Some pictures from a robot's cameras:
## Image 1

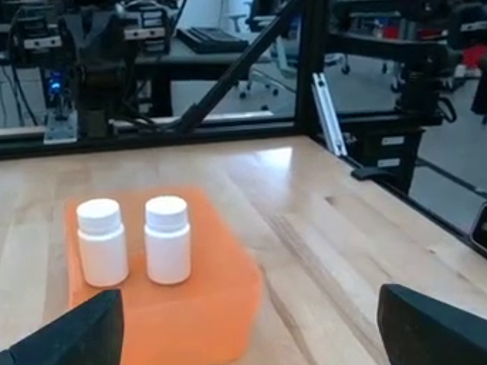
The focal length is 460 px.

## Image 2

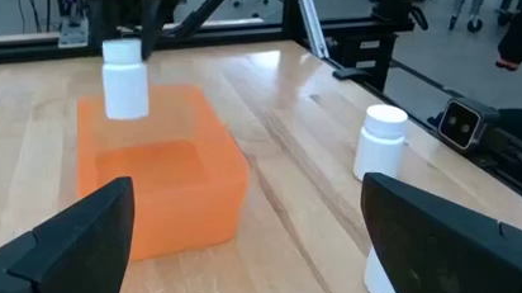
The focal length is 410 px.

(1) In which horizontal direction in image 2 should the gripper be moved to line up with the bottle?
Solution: Left
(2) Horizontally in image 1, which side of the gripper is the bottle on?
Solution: Left
